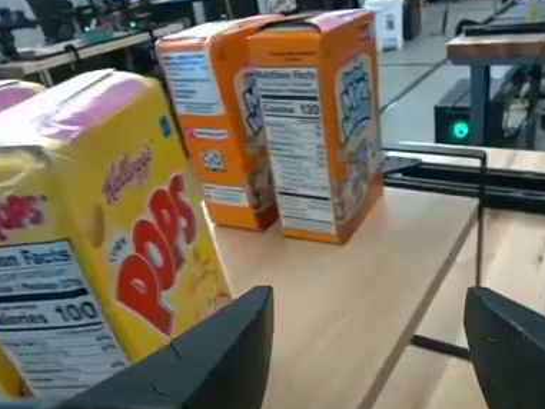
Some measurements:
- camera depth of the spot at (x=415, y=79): 420 cm
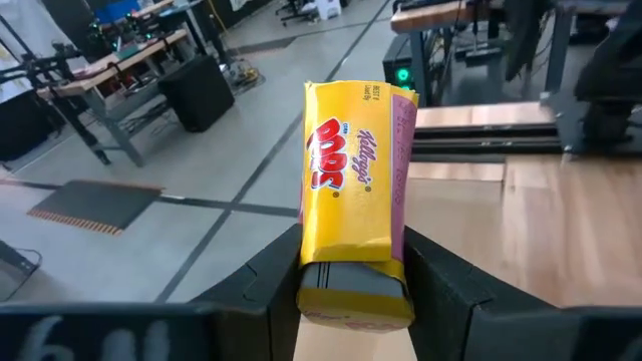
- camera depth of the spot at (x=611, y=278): 39 cm
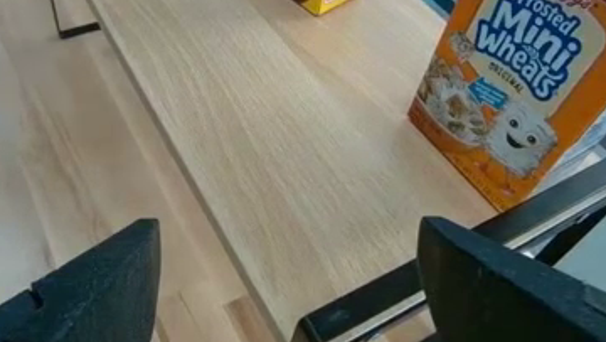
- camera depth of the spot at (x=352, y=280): 23 cm
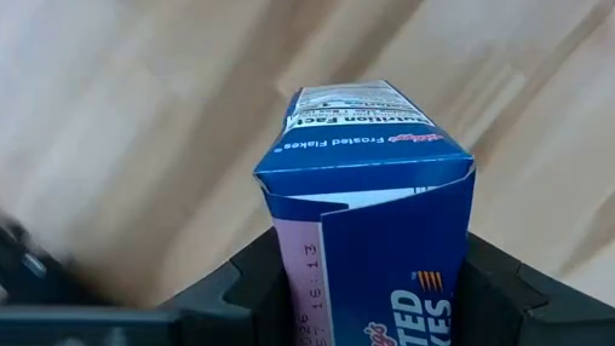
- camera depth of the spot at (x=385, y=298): 7 cm
